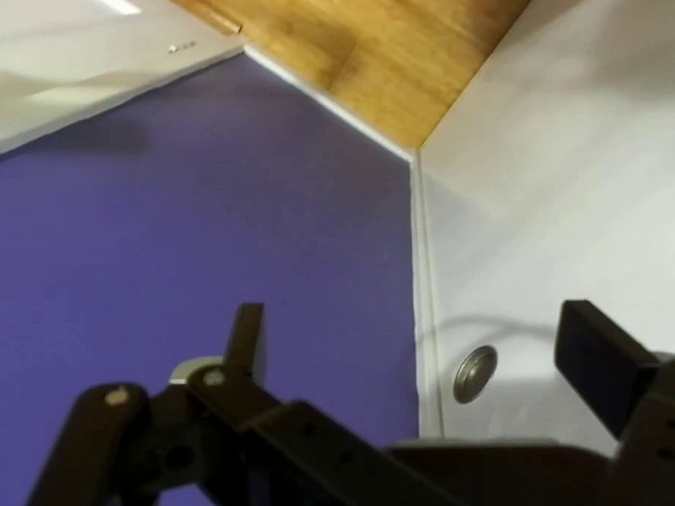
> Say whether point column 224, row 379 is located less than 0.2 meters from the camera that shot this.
yes
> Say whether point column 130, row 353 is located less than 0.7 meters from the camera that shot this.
yes
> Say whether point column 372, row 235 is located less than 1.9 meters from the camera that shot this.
yes
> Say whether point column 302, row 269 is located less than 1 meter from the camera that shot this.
yes
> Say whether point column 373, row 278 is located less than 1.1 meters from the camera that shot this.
yes
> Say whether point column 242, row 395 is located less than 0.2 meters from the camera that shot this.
yes
